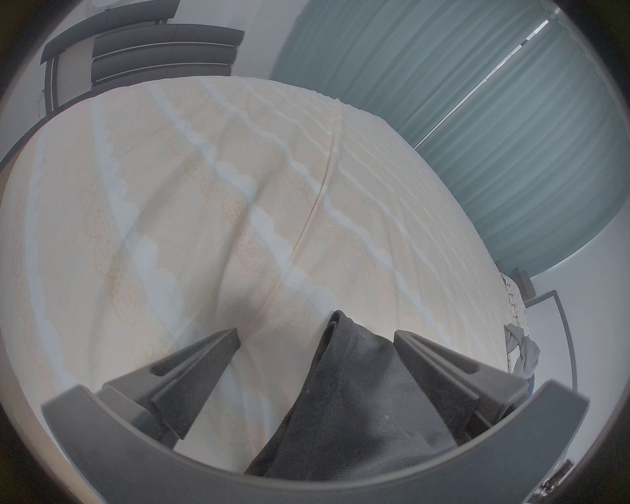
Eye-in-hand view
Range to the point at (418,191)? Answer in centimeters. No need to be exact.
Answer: In this image, the depth of the point at (418,191) is roughly 35 cm.
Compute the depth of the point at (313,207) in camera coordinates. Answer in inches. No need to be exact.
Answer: The point at (313,207) lies at roughly 6 in from the camera.
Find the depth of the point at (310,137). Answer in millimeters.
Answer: The point at (310,137) has a depth from the camera of 215 mm.
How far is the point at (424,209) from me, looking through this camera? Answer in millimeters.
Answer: The distance from the camera to the point at (424,209) is 309 mm.
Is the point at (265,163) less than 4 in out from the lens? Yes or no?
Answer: No
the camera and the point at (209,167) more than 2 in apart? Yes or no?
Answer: Yes
